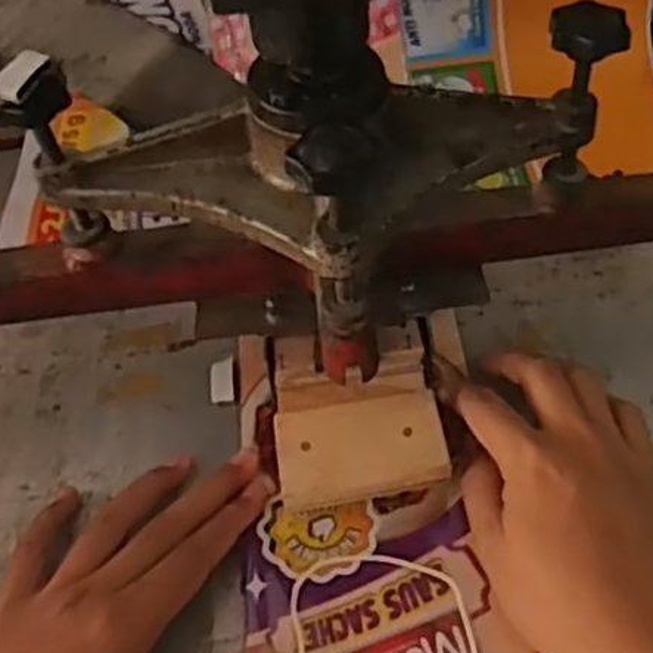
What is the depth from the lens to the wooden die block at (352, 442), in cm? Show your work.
Opposite edges: (276, 464), (445, 435)
Actual span parallel to the image plane ≈ 8.3 cm
Apparent span = √((445 - 276)² + (464 - 435)²) = 171 px
Focal length ≈ 840 px
Depth = focal length · actual span / apparent span = 840 · 8.3 / 171 = 40.8 cm
